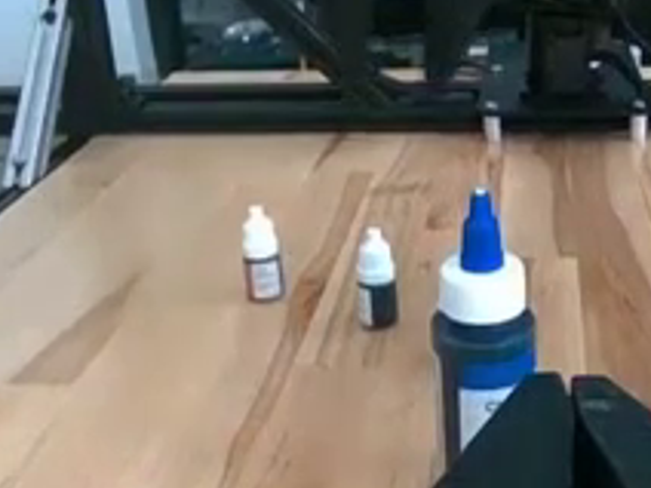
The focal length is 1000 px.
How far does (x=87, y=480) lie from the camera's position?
0.40 m

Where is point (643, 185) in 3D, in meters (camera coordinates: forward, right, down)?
(0.617, 0.205, -0.037)

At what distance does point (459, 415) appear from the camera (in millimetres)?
324

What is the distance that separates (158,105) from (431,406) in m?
0.47

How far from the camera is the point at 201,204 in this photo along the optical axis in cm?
65.5

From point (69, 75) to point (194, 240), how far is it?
246 mm

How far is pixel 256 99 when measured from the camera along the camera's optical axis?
2.691 ft

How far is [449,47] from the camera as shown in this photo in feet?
1.71

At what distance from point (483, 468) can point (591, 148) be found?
64.4 centimetres

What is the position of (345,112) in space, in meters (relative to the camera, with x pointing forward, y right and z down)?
(0.776, 0.019, -0.102)

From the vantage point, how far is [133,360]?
479 mm

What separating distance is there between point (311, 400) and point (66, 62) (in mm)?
432

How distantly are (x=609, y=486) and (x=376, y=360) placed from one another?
0.38 meters

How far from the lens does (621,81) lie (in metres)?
0.73

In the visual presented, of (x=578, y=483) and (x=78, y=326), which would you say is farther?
(x=78, y=326)

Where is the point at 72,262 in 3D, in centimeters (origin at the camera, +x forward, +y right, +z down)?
(59.0, -13.9, 1.0)

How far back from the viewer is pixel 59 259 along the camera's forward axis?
596 mm

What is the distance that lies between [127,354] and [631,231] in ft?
0.93

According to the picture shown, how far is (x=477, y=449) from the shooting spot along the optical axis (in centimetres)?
8.3
